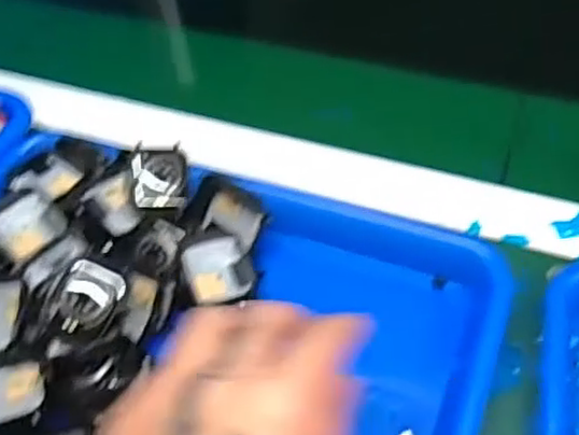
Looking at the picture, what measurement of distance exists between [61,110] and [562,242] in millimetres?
354

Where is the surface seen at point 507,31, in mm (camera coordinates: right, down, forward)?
(218, -185, 689)

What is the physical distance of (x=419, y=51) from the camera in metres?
0.81

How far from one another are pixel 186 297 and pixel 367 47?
55.5 cm

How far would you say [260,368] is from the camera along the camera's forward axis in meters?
0.27

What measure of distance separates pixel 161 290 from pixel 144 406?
13.9 centimetres

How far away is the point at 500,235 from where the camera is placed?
43.7 cm

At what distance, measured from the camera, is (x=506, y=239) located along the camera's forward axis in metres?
0.43

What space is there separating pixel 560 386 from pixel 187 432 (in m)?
0.20

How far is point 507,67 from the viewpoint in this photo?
703mm

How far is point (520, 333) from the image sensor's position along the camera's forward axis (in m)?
0.40

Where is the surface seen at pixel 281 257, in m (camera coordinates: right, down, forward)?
(-0.004, 0.023, 0.429)

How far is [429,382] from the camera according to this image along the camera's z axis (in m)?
0.38

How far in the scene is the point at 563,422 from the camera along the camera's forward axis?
347 mm

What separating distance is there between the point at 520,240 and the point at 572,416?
0.11 m

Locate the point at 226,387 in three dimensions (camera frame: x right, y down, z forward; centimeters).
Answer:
(-2.1, 5.8, 25.9)

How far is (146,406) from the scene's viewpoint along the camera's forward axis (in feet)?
0.88
